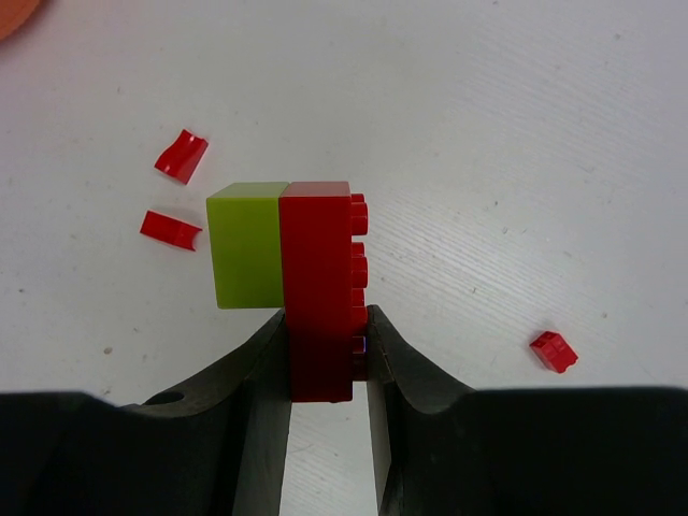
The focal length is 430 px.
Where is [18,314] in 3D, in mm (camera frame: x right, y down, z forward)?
(-214, 35, 274)

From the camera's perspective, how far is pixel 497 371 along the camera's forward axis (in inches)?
10.74

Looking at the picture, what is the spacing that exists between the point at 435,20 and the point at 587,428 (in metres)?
0.312

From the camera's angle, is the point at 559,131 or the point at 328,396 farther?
the point at 559,131

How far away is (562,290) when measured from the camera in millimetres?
276

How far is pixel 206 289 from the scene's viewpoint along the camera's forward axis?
0.275 metres

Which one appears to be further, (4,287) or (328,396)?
(4,287)

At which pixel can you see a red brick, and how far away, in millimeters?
(317, 270), 118 millimeters

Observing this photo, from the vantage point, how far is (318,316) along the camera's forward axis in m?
0.122

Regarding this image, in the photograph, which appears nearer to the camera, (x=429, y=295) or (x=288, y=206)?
(x=288, y=206)

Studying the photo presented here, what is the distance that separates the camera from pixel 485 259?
0.908 feet

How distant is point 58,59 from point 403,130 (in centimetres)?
23.8

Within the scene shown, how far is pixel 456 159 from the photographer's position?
11.04 inches

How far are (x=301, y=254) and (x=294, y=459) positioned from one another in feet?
0.658

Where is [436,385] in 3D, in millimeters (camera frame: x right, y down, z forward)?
(17, 23, 79)

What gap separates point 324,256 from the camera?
0.384ft

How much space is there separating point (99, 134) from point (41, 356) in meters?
0.150

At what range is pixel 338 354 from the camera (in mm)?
125
